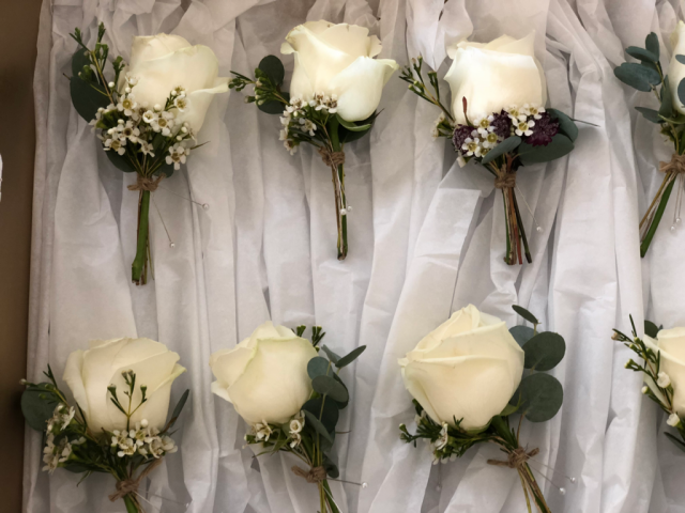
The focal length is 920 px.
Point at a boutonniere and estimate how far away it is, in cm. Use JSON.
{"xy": [145, 111], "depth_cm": 43.0}
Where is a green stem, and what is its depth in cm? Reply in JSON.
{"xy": [141, 239], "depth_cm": 44.4}
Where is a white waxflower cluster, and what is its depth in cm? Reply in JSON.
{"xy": [145, 126], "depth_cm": 43.1}
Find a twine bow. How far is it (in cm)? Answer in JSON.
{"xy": [133, 482], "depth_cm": 41.3}
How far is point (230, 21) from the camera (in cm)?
47.0
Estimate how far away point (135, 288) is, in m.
0.45
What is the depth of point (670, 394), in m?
0.40
